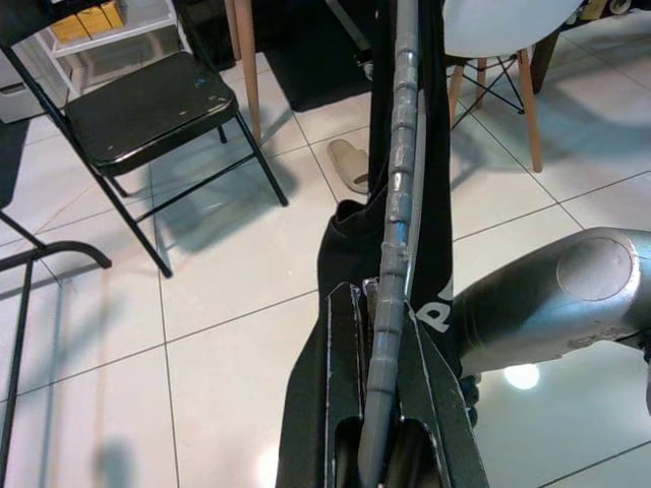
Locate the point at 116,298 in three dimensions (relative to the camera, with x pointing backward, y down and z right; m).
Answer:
(-1.056, 0.147, -0.552)

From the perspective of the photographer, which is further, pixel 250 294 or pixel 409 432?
pixel 250 294

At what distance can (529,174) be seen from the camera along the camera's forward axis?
1216 mm

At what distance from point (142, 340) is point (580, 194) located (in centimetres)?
124.4

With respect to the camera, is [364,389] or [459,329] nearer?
[364,389]

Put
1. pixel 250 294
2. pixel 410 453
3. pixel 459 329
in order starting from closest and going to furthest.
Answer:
pixel 410 453 < pixel 459 329 < pixel 250 294

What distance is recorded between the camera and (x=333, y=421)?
6.4 cm

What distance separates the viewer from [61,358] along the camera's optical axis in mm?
974

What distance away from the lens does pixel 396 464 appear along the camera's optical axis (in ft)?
0.210

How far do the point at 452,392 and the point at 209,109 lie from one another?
3.251 feet

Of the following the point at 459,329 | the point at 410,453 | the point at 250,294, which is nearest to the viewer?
the point at 410,453

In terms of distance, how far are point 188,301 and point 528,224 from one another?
932 millimetres

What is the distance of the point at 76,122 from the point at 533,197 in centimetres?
121.9

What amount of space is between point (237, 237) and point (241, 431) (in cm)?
53.5

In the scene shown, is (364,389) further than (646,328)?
No

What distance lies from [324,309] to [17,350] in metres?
1.068

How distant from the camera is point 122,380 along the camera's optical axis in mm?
927

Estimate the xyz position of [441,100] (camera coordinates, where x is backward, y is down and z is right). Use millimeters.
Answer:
(-166, -58, 46)

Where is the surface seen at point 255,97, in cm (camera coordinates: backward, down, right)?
(-134.6, -48.0, -24.0)

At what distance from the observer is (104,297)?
41.73 inches

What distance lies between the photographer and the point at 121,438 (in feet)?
2.810

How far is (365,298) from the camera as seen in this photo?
0.088 m

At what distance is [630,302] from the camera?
27.4cm
